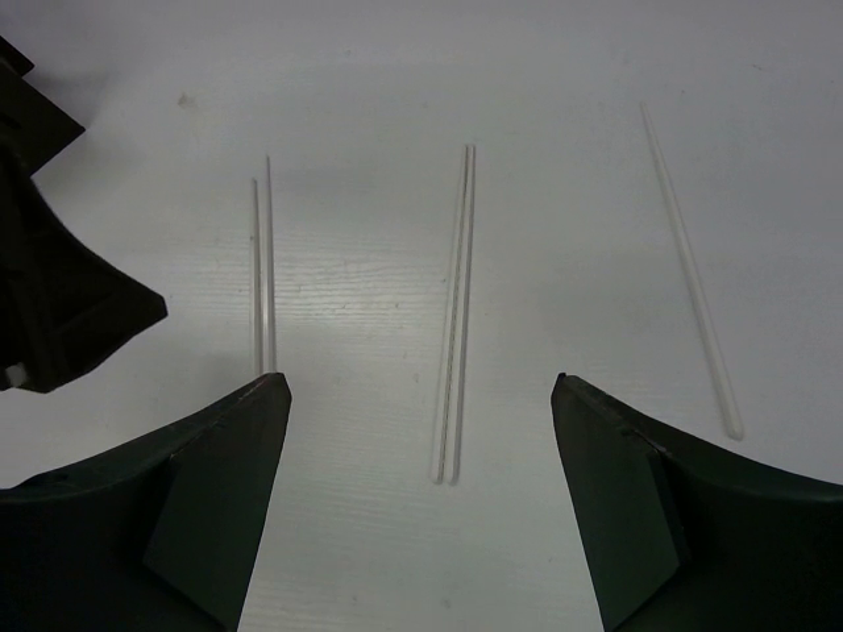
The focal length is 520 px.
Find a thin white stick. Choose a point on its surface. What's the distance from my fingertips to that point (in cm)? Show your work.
Where the fingertips would meet: pixel (417, 386), depth ~ 14.9 cm
Thin white stick: pixel (733, 424), depth ~ 29.5 cm
Ahead = object depth - fingertip depth = 29.5 - 14.9 = 14.6 cm
Right of the fingertips ~ 18.1 cm
Down from the fingertips ~ 4.3 cm
Straight-line distance = sqrt(ahead**2 + right**2 + down**2) = sqrt(14.6**2 + 18.1**2 + 4.3**2) = 23.6 cm
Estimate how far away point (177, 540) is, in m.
0.083
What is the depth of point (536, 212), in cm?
35.0
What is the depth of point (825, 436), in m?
0.286
